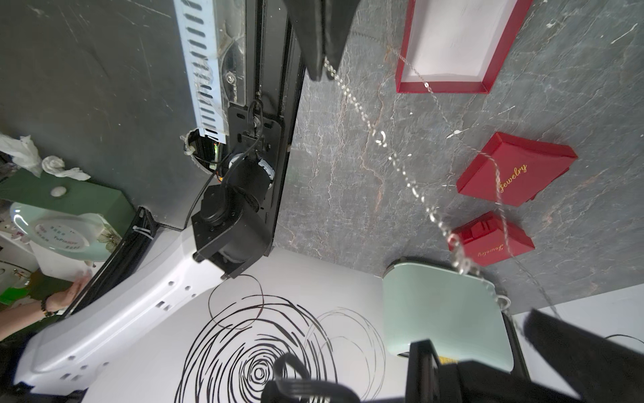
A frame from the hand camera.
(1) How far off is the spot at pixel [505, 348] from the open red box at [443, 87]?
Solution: ~454 millimeters
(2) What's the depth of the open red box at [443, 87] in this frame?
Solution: ~227 millimeters
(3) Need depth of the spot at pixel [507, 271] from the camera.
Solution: ~475 millimeters
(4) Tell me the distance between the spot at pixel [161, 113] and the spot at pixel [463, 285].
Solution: ~600 millimeters
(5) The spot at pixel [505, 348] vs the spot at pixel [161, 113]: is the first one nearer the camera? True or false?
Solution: false
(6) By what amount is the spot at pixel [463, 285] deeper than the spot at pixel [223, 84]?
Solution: ~193 millimeters
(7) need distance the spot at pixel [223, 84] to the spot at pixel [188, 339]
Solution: ~473 millimeters
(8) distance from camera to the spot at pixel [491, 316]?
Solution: ~437 millimeters
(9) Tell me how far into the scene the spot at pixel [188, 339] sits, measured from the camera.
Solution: ~465 millimeters
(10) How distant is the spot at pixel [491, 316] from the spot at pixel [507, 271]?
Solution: ~102 millimeters
